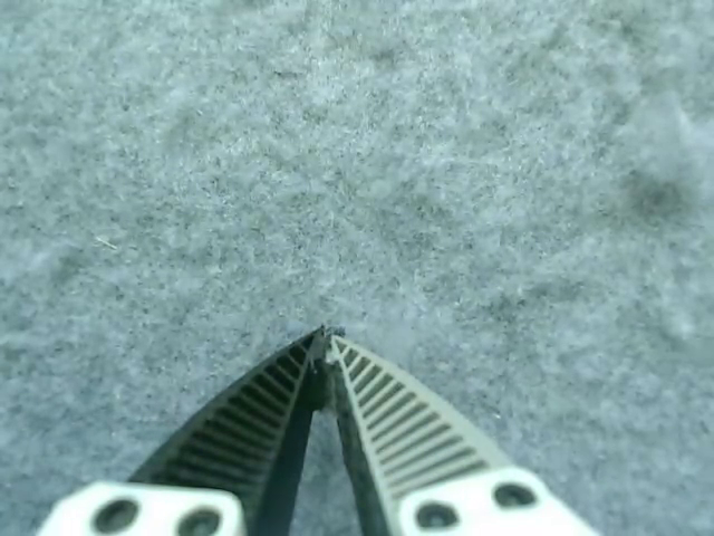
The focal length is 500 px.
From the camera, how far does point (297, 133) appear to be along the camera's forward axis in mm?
145

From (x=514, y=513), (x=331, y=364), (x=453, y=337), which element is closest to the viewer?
(x=514, y=513)

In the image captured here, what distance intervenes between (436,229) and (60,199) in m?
0.106

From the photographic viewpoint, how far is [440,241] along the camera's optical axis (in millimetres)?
142

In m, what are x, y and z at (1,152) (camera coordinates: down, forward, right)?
(-0.033, 0.143, -0.101)

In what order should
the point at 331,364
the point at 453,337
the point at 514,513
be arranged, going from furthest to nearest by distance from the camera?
the point at 453,337 → the point at 331,364 → the point at 514,513

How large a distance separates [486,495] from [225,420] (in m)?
0.048

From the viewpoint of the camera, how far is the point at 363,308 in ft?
0.458

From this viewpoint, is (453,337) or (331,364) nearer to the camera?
(331,364)

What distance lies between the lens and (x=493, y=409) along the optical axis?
0.137 metres

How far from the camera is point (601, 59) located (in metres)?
0.148

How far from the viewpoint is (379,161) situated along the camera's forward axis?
0.144 meters

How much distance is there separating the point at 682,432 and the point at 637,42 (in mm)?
112

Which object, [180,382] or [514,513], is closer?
[514,513]

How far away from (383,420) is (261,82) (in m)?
0.102

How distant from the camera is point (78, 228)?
0.141 m

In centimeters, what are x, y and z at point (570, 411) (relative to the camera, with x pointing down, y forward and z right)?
(3.9, 13.8, 5.8)

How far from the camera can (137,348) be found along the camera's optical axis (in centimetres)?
13.8

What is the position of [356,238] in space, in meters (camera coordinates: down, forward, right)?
(-0.008, 0.142, 0.000)

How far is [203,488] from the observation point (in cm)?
7.8

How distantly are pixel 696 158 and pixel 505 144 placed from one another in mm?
55

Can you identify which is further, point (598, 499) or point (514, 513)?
point (598, 499)

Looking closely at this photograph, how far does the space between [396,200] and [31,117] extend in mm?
107
